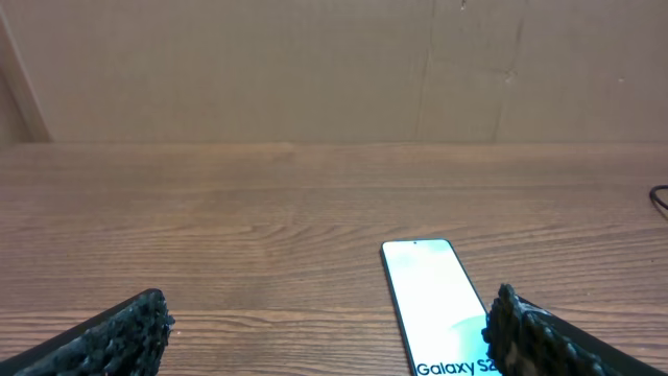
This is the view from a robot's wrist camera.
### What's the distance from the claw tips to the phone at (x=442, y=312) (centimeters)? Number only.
22.2

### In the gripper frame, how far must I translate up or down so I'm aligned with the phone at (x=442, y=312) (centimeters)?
14.7 down

